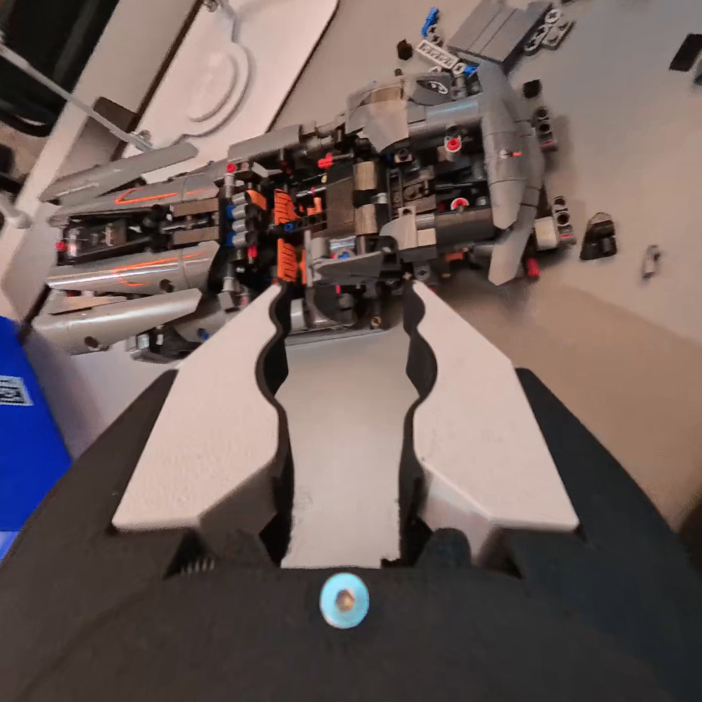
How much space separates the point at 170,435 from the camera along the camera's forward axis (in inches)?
3.03

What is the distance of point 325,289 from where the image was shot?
7.80 inches

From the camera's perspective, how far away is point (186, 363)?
9.4cm

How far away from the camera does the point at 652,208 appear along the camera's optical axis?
175 mm

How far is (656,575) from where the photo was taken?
58mm

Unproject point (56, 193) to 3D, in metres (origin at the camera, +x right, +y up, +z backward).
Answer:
(-0.180, 0.097, -0.233)

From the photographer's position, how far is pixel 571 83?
7.79 inches

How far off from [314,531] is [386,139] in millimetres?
213

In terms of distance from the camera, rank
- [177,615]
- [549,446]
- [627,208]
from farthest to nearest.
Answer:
[627,208], [549,446], [177,615]

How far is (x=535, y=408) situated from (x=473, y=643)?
0.156 feet

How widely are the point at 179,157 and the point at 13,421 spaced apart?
277mm

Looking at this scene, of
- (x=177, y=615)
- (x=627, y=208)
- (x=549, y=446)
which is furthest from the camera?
(x=627, y=208)

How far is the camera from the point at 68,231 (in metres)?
0.22

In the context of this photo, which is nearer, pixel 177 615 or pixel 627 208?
pixel 177 615

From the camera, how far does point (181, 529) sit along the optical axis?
0.06m

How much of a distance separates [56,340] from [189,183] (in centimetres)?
12.0

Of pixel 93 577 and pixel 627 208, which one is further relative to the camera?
pixel 627 208

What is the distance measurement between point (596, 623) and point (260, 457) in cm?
5.4

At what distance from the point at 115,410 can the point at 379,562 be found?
0.819 feet

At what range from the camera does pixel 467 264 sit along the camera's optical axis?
210 millimetres

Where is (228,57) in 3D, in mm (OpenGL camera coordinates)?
(-102, 245, -313)

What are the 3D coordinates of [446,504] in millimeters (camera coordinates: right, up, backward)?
(16, -25, -68)
